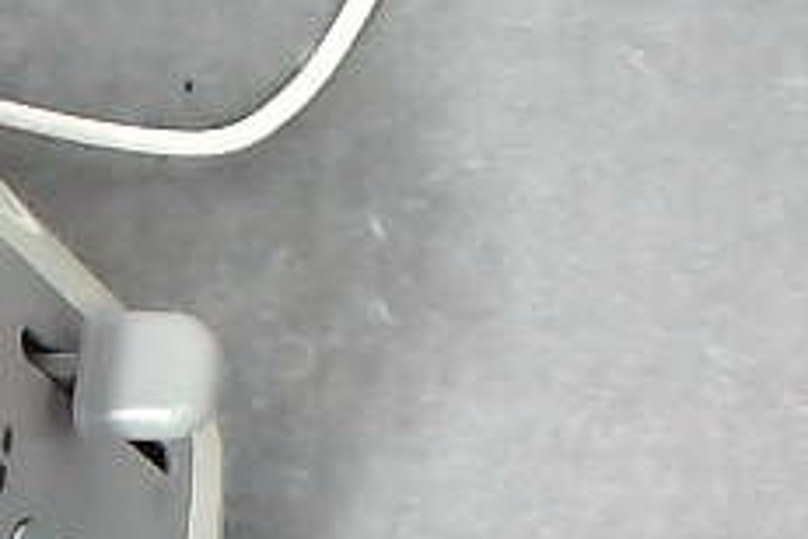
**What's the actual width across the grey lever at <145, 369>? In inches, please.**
Something like 1.4 in.

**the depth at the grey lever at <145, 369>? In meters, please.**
Somewhere near 0.312 m.

